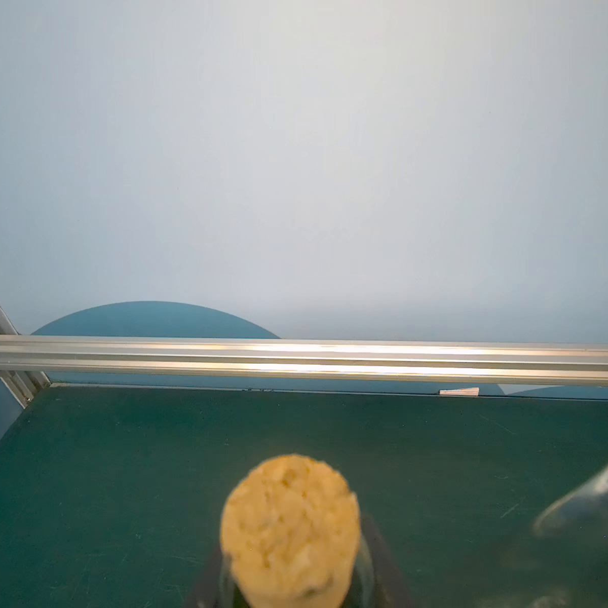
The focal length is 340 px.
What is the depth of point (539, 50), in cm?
24.4
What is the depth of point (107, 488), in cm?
35.2
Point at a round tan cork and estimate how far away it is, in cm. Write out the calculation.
Position in the image: (289, 520)
Edges: (220, 531), (359, 531)
Size in the image = 359 − 220 = 139 px
True size ≈ 3.0 cm
Distance = focal length × true size ÷ size in the image = 340 × 3.0 ÷ 139 = 7.3 cm
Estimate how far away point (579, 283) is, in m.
0.346
